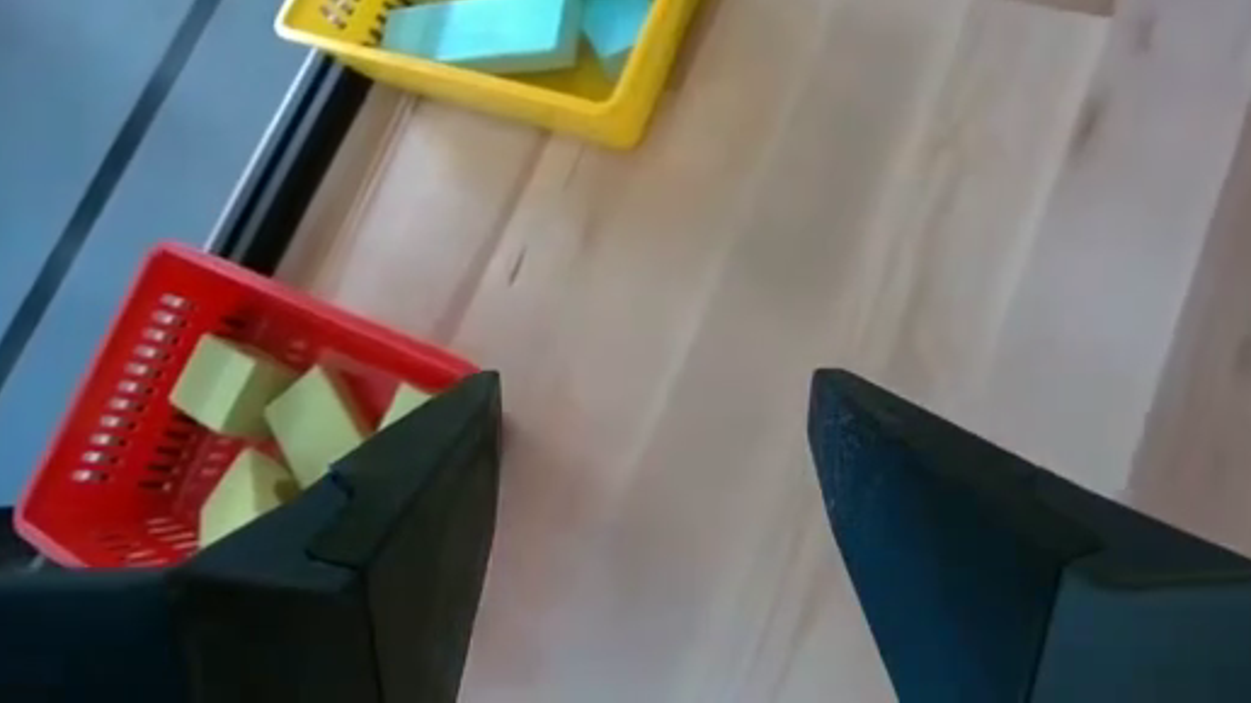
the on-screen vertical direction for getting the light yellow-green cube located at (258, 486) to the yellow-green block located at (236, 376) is up
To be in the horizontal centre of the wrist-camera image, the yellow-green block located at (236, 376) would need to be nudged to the right.
